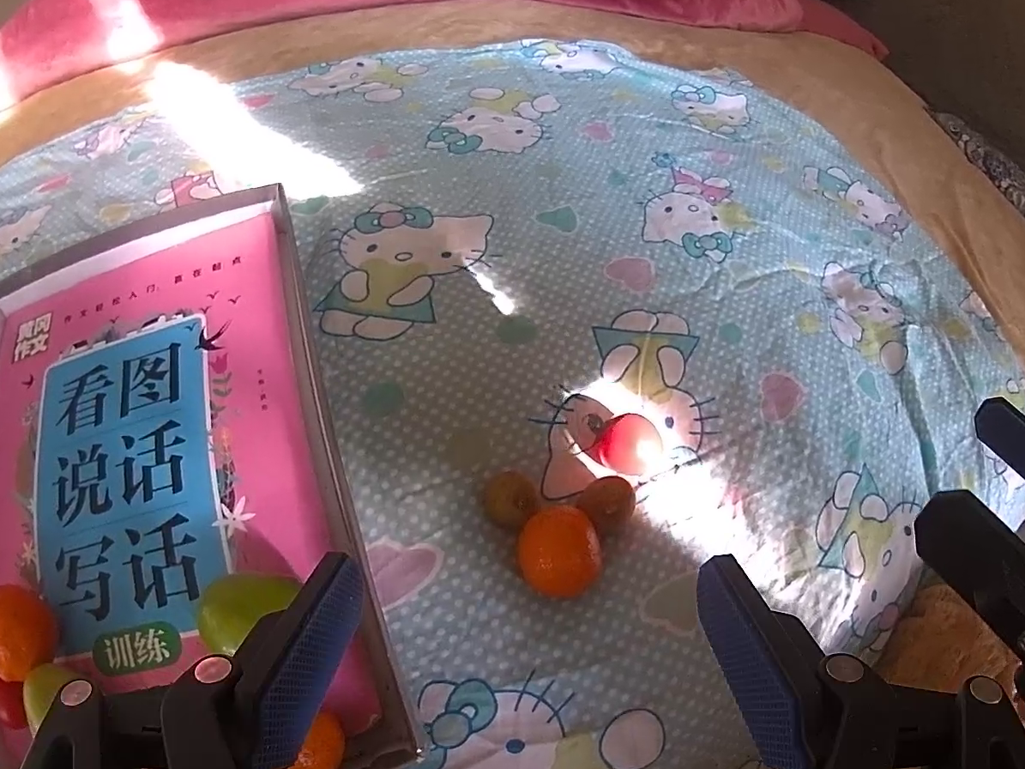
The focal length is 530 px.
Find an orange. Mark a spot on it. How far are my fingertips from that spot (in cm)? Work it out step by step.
Where the fingertips would meet: at (534, 559), depth ≈ 13.1 cm
Orange: at (557, 543), depth ≈ 20.8 cm
Ahead = object depth - fingertip depth = 20.8 - 13.1 = 7.7 cm
Right of the fingertips ≈ 0.9 cm
Down from the fingertips ≈ 1.4 cm
Straight-line distance = √(ahead² + right² + down²) = √(7.7² + 0.9² + 1.4²) = 7.9 cm
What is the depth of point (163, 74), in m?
0.383
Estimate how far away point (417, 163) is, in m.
0.347
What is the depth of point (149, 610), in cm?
17.3
